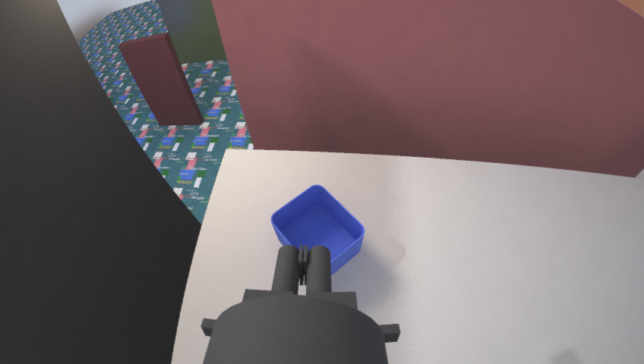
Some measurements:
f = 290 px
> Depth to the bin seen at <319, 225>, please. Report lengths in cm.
52.3 centimetres
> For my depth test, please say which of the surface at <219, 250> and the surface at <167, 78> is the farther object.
the surface at <167, 78>
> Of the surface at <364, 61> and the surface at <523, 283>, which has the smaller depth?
the surface at <523, 283>
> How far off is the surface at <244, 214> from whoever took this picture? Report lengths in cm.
54.3 centimetres
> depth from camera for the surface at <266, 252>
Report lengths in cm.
49.9 centimetres
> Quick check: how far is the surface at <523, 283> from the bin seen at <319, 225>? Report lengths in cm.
41.3 centimetres
